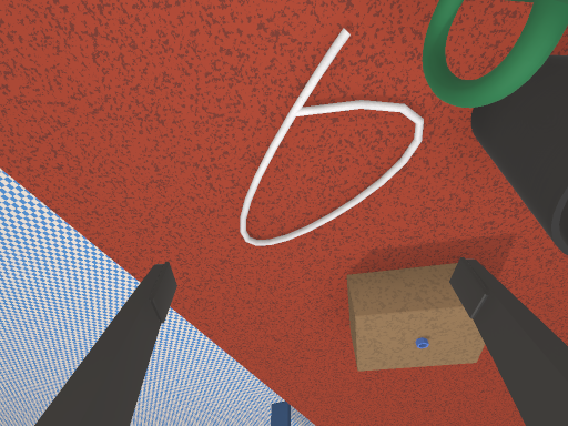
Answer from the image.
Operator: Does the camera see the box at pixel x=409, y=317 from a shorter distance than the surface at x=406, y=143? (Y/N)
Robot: N
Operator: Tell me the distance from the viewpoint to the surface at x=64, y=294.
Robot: Looking through the camera, the surface at x=64, y=294 is about 1486 mm away.
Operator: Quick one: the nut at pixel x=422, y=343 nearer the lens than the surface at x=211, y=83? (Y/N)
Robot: N
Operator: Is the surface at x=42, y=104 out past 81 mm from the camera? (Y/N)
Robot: Y
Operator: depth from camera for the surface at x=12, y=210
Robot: Measured from the camera, the surface at x=12, y=210 is 1161 mm away.
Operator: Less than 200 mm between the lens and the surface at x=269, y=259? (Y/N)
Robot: N
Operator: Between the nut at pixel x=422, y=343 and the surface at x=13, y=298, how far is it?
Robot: The distance from the surface at x=13, y=298 to the nut at pixel x=422, y=343 is 1972 mm.
